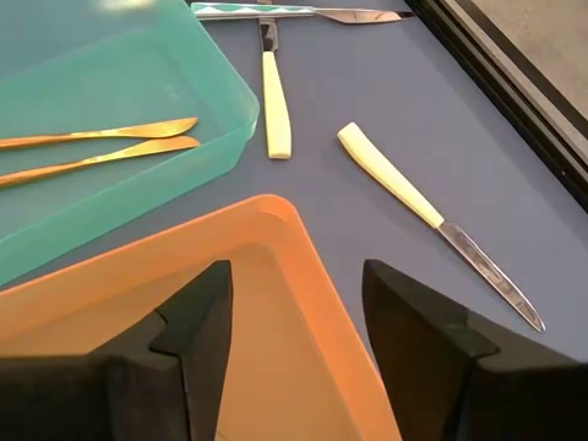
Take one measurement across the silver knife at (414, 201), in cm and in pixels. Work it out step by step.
True size ≈ 21.7 cm
Edges: (342, 129), (543, 330)
Size in the image = √((543 − 342)² + (330 − 129)²) = 284 px
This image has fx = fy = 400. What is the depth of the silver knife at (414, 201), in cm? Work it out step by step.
Depth = focal length × true size ÷ size in the image = 400 × 21.7 ÷ 284 = 30.6 cm
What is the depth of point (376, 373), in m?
0.210
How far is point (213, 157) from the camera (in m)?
0.275
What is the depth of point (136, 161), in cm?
31.1
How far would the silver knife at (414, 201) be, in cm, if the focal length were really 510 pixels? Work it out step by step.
Depth = focal length × true size ÷ size in the image = 510 × 21.7 ÷ 284 = 39.0 cm
